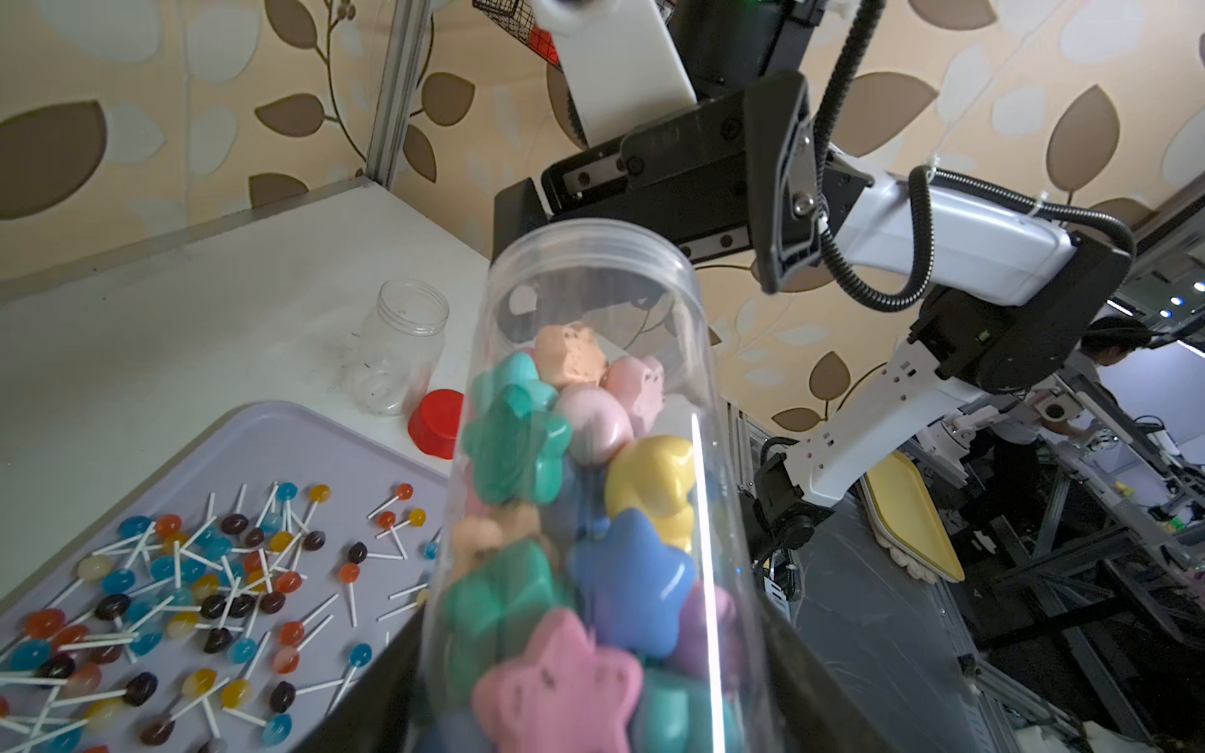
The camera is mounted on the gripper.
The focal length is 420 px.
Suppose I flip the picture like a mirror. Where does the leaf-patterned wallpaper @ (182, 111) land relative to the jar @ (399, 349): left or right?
Right
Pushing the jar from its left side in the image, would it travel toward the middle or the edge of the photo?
The middle
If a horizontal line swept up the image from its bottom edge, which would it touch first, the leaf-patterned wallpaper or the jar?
The jar
